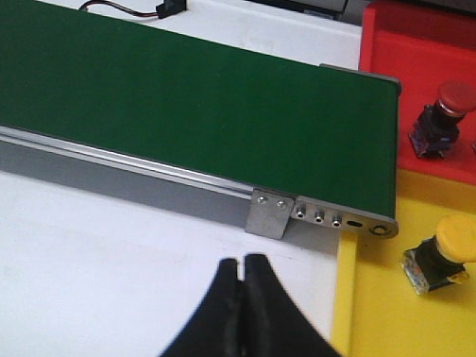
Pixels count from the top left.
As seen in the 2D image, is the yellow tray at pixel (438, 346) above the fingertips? No.
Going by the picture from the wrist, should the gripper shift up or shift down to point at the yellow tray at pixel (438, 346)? Down.
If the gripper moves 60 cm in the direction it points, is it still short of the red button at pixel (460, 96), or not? No.
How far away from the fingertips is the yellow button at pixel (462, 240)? 27.0 cm.
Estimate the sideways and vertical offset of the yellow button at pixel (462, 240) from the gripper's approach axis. 15.5 cm right / 9.7 cm down.
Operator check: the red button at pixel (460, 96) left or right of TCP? Right.
